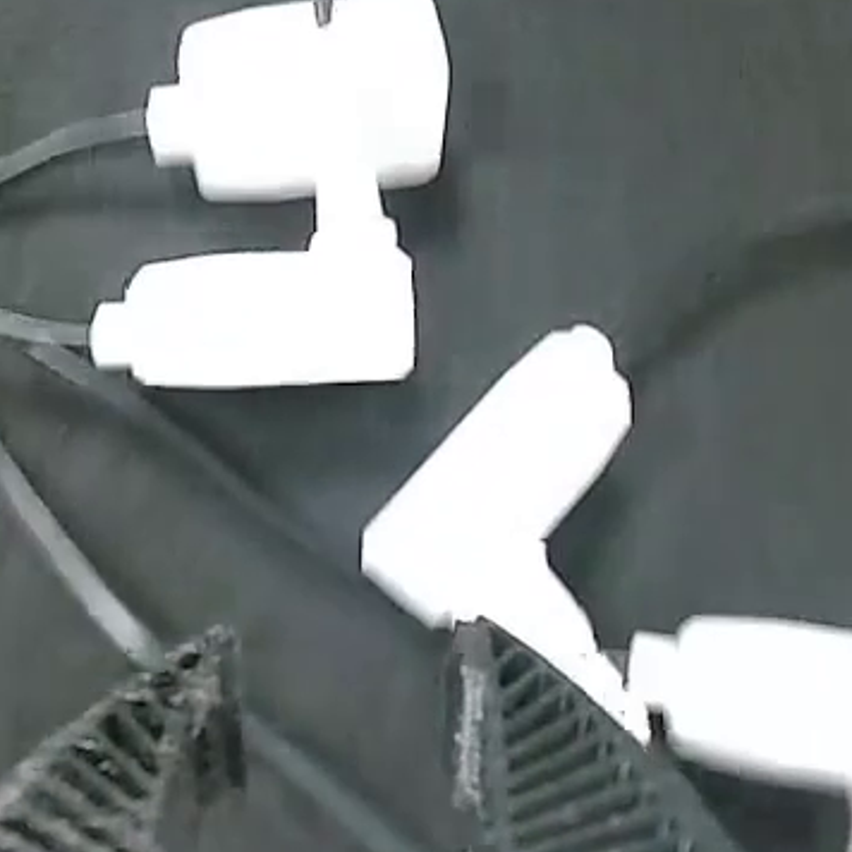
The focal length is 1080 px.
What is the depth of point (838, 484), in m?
0.208
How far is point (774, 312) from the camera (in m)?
0.216
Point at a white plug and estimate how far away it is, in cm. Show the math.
Location: (242, 108)
Edges: (149, 99), (448, 68)
Span in pixels = √((448 − 149)² + (99 − 68)²) = 301 px
Real span ≈ 5.6 cm
Depth = focal length × real span ÷ span in pixels = 1080 × 5.6 ÷ 301 = 20.1 cm
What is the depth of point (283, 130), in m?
0.204
